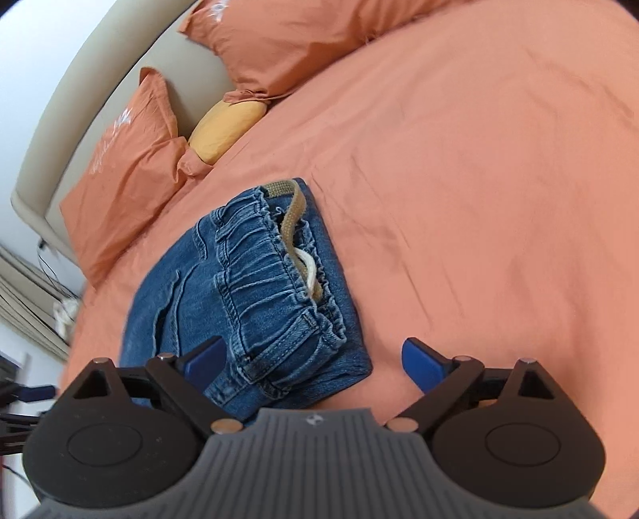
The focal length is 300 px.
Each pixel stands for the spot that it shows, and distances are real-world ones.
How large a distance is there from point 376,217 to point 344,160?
11.1 cm

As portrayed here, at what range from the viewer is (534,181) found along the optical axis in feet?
0.54

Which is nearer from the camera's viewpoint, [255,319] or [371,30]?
[255,319]

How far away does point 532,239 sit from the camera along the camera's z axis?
14.9 centimetres

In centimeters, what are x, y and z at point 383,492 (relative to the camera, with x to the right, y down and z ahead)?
(1.1, 3.7, 3.8)

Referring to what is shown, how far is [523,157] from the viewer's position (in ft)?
0.59

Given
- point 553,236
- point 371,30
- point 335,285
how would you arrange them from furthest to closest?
1. point 371,30
2. point 335,285
3. point 553,236

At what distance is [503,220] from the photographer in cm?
16.9

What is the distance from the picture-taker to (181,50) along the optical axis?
0.62m

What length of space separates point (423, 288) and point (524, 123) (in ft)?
0.61

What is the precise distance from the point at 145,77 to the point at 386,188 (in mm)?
832

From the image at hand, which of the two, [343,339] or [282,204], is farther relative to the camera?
[282,204]

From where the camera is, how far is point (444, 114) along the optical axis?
0.26m

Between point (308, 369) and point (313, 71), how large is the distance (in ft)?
2.04

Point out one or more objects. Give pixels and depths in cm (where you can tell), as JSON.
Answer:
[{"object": "beige headboard", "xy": [80, 92]}, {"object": "jeans", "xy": [266, 286], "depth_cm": 19.8}, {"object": "yellow cushion", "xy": [227, 127], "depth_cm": 60.1}]

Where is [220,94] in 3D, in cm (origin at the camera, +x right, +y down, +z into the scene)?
(-28.7, -51.2, 72.4)

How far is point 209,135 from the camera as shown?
62.3 centimetres

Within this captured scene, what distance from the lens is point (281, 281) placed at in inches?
7.64
